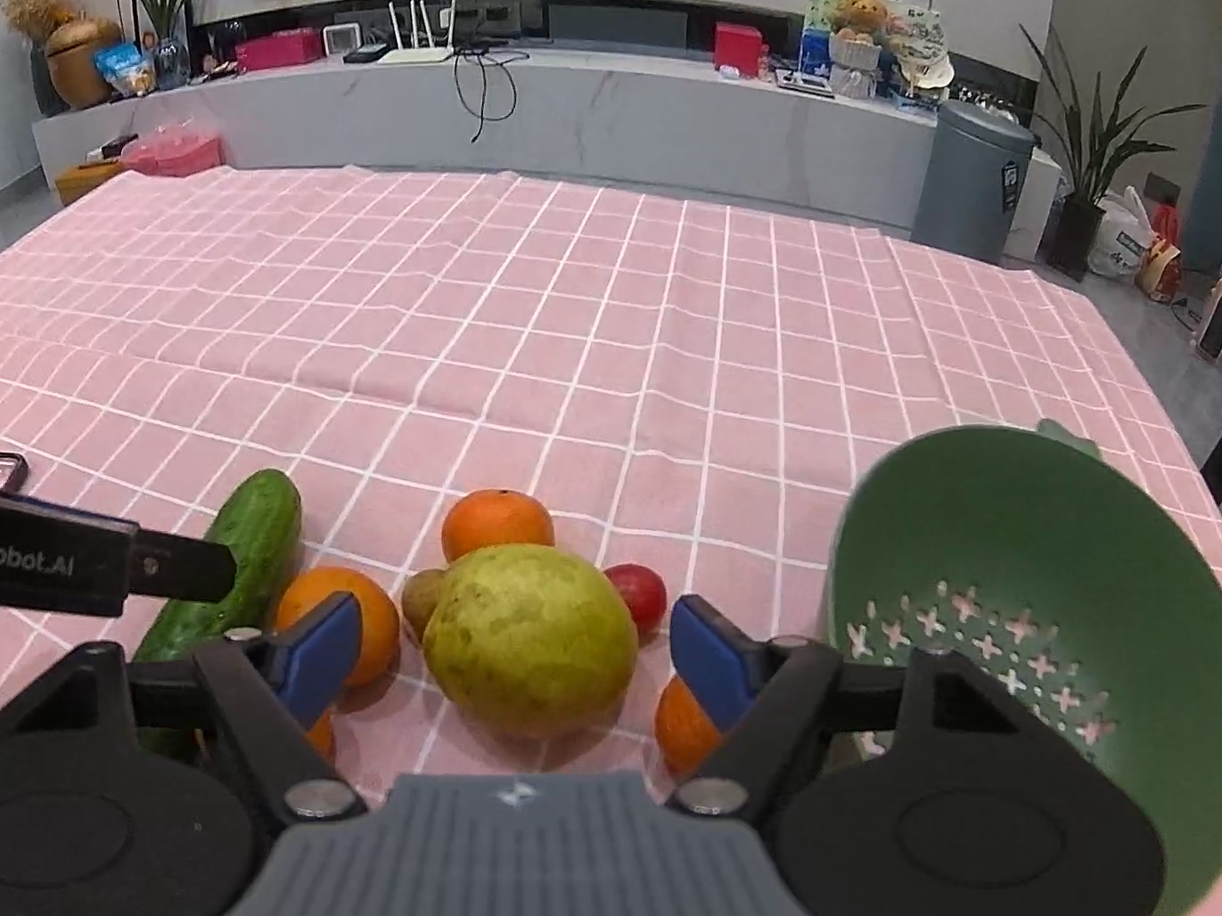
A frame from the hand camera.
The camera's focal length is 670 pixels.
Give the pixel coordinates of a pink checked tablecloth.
<528, 347>
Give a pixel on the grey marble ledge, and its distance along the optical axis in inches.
<616, 106>, 59.2 inches
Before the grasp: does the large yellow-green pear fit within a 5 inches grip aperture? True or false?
true
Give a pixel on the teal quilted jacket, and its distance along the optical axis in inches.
I can't find the teal quilted jacket in this picture.
